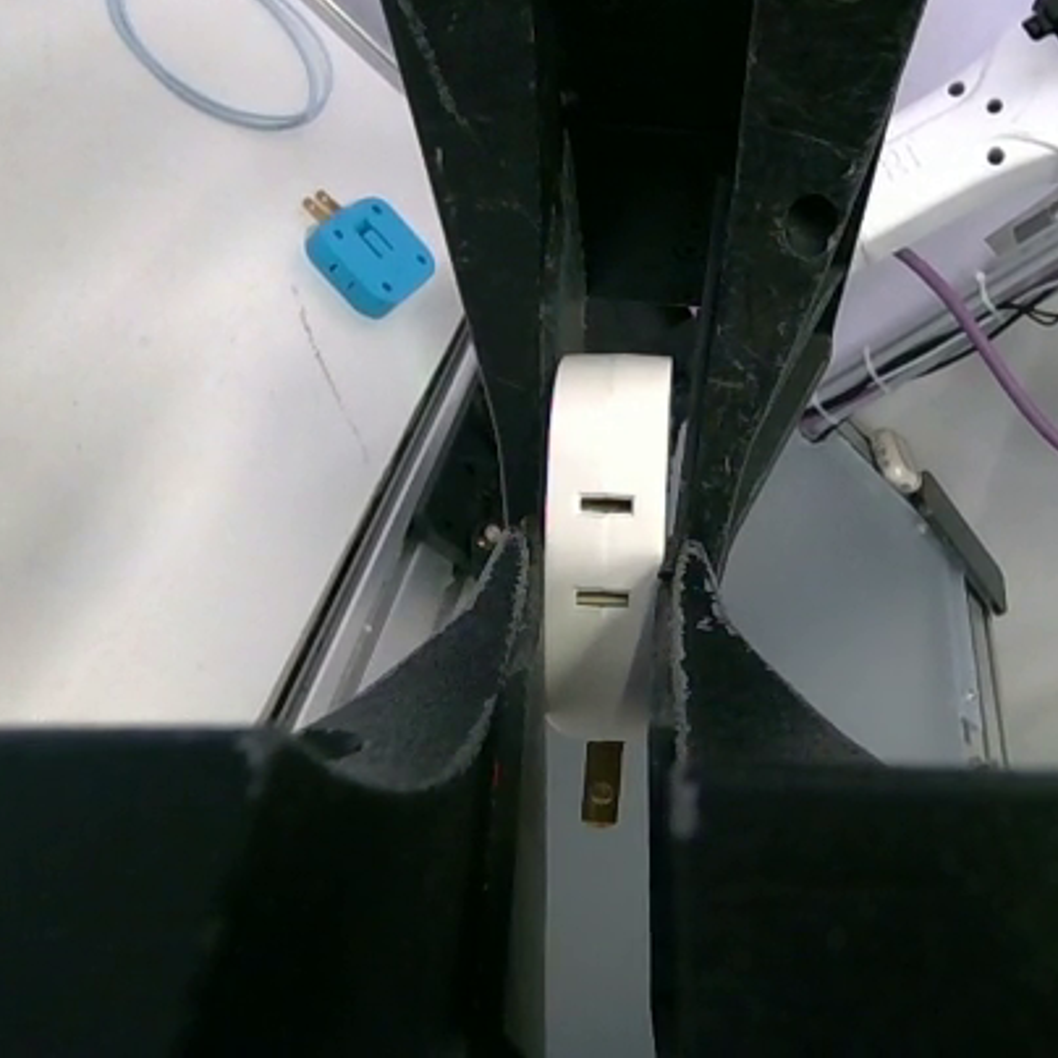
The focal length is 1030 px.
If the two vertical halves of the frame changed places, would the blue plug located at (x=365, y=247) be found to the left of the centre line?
no
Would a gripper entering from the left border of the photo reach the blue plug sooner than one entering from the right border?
yes
